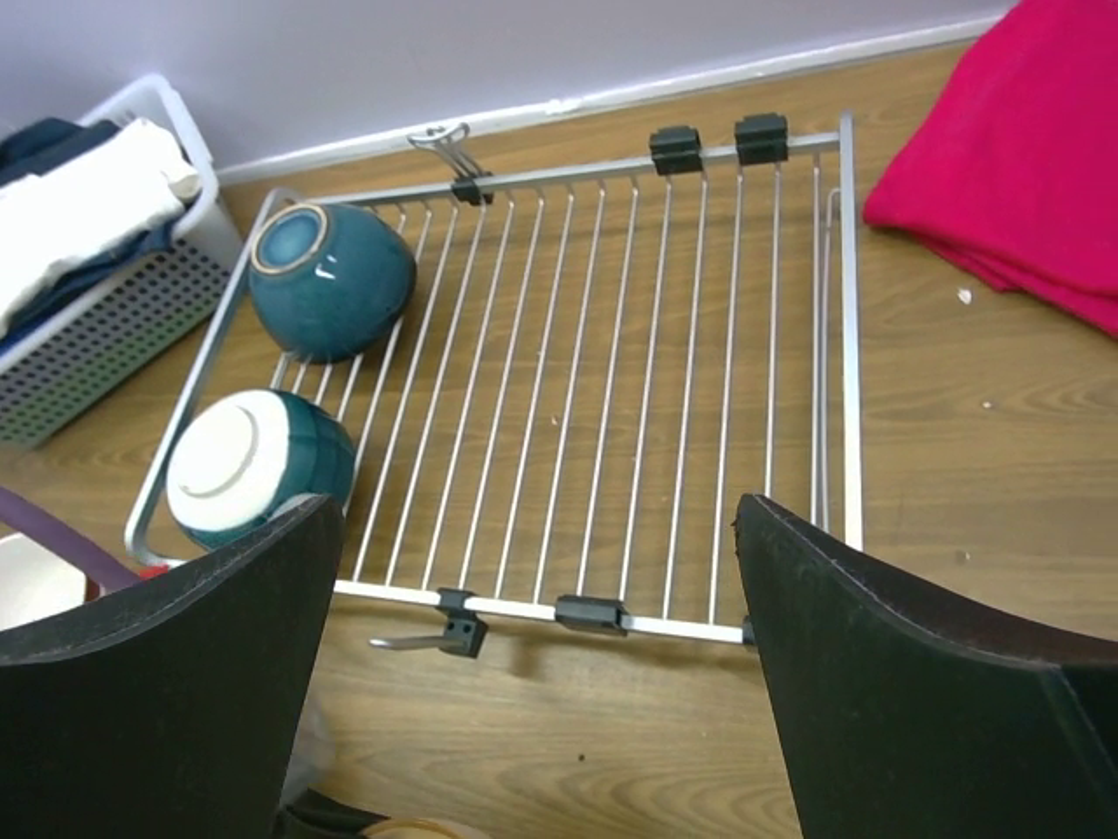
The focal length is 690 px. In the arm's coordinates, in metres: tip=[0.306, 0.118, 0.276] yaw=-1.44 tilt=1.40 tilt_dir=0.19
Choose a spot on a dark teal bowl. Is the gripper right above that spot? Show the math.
Dark teal bowl: at (332, 271)
Where the gripper would land: (709, 690)
Gap right in the picture ≈ -0.203 m
Gap up in the picture ≈ 0.256 m
Picture right, in the arm's axes = (cos(yaw), sin(yaw)) = (cos(-1.44), sin(-1.44)) = (0.130, -0.991)
Picture up, in the arm's axes = (-sin(yaw), cos(yaw)) = (0.991, 0.130)
Move = gap right * picture right + gap up * picture up = -0.203 * (0.130, -0.991) + 0.256 * (0.991, 0.130) = (0.227, 0.234) m
New position = tip + move = (0.306, 0.118) + (0.227, 0.234) = (0.533, 0.352) m
Length of the move = sqrt(0.227^2 + 0.234^2) = 0.326 m
Lined up (within 0.02 m)? 0.326 >= 0.02, so no
